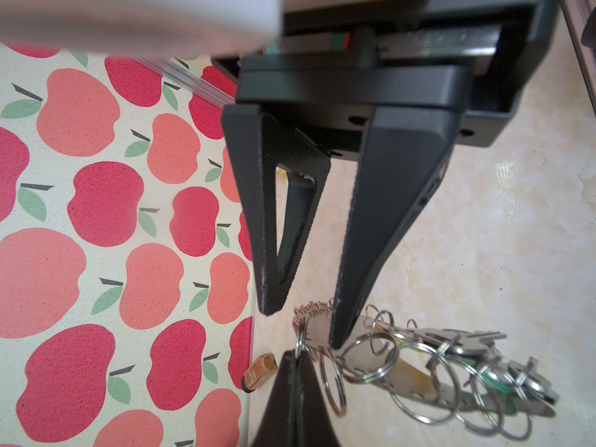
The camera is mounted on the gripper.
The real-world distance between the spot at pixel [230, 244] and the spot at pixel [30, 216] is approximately forty-three centimetres.
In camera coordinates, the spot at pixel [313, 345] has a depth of twelve centimetres.
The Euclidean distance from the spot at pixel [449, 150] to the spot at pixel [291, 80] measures five centimetres.
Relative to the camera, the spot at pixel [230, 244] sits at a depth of seventy-six centimetres.
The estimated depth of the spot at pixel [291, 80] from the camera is eight centimetres.
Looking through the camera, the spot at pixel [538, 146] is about thirty-five centimetres away.
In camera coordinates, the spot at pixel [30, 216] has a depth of forty-eight centimetres.
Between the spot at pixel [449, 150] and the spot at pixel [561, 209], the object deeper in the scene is the spot at pixel [561, 209].
